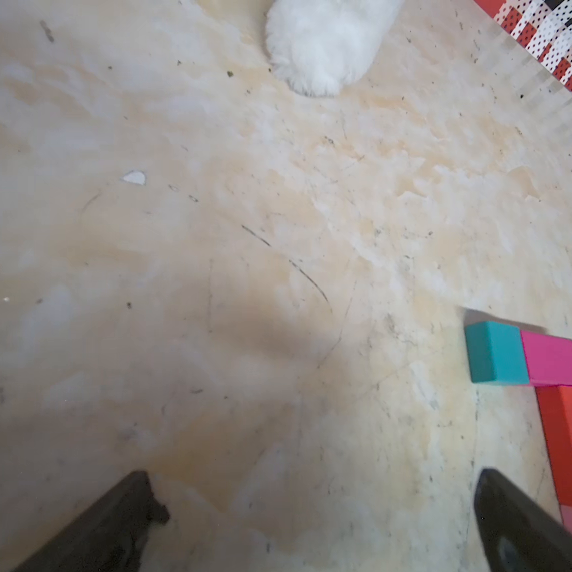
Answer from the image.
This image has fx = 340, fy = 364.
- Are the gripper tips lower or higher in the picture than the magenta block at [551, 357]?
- Lower.
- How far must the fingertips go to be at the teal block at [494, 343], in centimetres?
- approx 13.0cm
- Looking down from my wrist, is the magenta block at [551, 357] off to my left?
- No
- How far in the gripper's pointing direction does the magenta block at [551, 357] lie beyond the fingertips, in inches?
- 4.0in.
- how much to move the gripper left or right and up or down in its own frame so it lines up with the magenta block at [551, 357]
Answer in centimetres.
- Right by 14.4cm, down by 3.3cm.
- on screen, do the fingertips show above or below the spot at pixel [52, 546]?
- Above.
